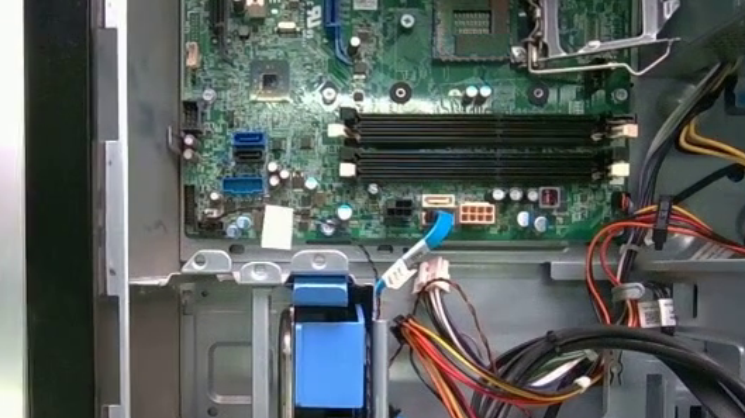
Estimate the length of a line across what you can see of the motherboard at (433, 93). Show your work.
True size ≈ 24.5 cm
Edge pixels: (182, 93), (631, 93)
Size in the image = 631 - 182 = 449 px
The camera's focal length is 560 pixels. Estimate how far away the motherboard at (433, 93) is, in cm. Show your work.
Depth = focal length × true size / size in the image = 560 × 24.5 / 449 = 30.6 cm
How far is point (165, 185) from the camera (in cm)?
28.9
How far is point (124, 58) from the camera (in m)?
0.16
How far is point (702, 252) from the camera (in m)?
0.26
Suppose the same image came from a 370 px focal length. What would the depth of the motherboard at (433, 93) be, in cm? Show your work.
Depth = focal length × true size / size in the image = 370 × 24.5 / 449 = 20.2 cm
